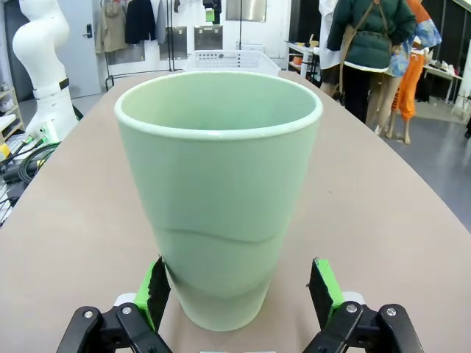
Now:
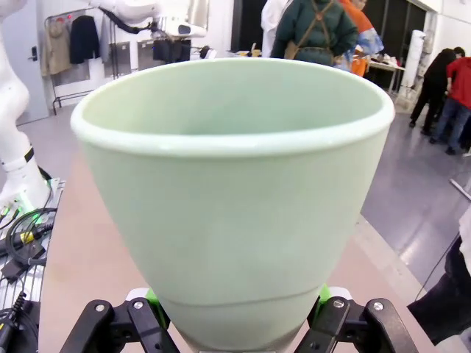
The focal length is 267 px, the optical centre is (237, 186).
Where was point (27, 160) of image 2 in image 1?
[61, 88]
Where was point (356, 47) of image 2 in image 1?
[414, 38]
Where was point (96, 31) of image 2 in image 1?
[153, 13]
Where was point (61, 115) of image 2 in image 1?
[113, 93]
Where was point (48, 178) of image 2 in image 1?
[81, 117]
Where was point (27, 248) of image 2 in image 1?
hidden
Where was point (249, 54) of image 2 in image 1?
[307, 45]
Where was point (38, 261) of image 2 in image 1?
hidden
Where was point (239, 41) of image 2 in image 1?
[297, 32]
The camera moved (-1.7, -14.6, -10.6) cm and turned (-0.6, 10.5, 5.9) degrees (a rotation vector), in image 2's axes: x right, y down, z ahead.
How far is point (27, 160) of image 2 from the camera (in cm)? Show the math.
Same point in image 1: (61, 88)
Lens distortion: too large to triangulate
Depth by eye ≈ 60.2 cm
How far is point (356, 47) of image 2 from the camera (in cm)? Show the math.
Same point in image 1: (414, 38)
Lens distortion: too large to triangulate
Depth by eye ≈ 180.3 cm
